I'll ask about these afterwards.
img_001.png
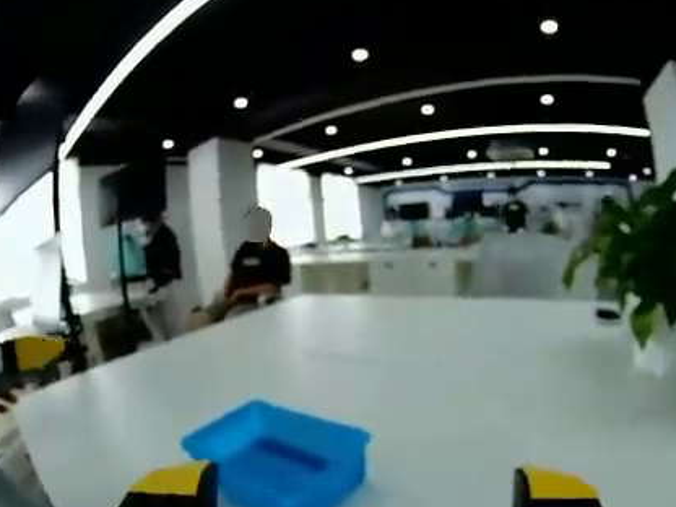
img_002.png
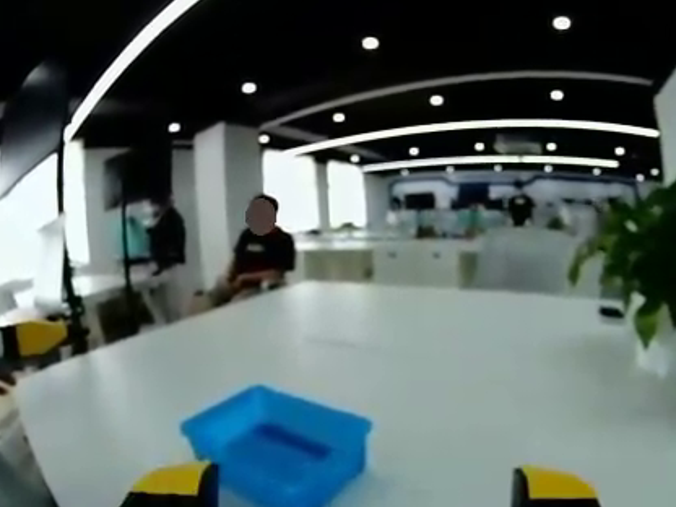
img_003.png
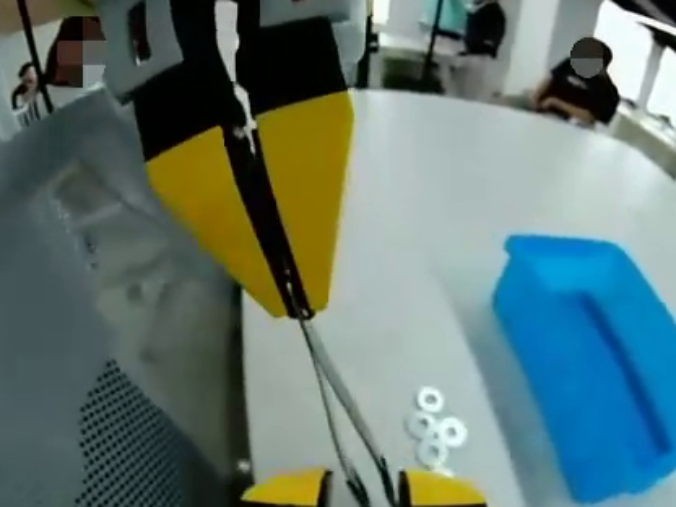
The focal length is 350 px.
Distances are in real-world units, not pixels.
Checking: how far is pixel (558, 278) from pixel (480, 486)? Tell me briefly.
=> About 0.5ft apart.
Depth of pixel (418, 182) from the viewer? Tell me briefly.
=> 1.2ft or so.
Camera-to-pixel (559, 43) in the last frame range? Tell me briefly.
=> Somewhere near 8.6ft.
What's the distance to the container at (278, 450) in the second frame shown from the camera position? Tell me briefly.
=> Estimated at 1.1ft.
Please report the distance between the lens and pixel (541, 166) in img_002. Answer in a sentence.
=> I'd say 15.3ft.
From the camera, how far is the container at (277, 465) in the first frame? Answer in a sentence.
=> The camera is 1.1ft from the container at (277, 465) in the first frame.
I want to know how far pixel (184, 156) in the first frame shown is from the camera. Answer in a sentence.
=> I'd say 14.9ft.
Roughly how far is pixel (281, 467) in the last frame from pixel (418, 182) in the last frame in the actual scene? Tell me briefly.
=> Best guess: 1.0ft.
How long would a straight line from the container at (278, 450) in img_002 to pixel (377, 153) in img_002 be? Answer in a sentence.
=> The distance is about 18.5ft.
